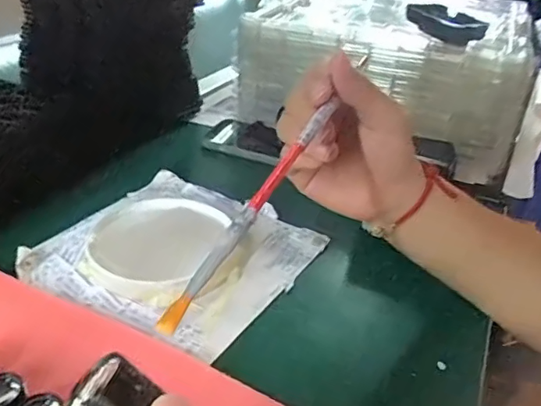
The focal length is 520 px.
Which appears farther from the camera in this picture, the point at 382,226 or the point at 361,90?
the point at 382,226

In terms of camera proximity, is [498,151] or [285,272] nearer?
[285,272]

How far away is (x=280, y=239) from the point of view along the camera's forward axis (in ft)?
1.527

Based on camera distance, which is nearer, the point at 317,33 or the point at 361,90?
the point at 361,90

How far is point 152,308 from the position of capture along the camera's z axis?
37.8cm

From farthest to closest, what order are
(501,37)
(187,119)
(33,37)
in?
1. (187,119)
2. (501,37)
3. (33,37)

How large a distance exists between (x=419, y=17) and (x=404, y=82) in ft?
0.327

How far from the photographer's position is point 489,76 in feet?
1.767

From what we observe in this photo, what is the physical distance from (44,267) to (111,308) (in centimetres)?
7.7

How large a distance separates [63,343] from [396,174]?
0.240 metres

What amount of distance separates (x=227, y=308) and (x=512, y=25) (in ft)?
1.751

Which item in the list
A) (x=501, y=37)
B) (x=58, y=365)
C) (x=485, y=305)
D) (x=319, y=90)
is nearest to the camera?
(x=319, y=90)

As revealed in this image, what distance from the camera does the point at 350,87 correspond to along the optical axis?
28.1 centimetres

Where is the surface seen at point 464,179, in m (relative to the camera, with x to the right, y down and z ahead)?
(0.219, -0.027, 0.584)

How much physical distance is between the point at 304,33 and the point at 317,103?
35.2 cm

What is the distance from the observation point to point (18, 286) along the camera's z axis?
376 millimetres

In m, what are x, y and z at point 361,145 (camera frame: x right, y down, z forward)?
(0.055, -0.034, 0.309)

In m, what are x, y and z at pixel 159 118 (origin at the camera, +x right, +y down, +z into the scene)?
(-0.142, -0.109, 0.667)

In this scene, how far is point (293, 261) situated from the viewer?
0.438 metres

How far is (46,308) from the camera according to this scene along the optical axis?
0.363 meters

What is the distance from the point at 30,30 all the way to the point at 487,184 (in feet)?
1.697

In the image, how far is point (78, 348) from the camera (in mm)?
337

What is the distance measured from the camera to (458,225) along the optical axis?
366 mm
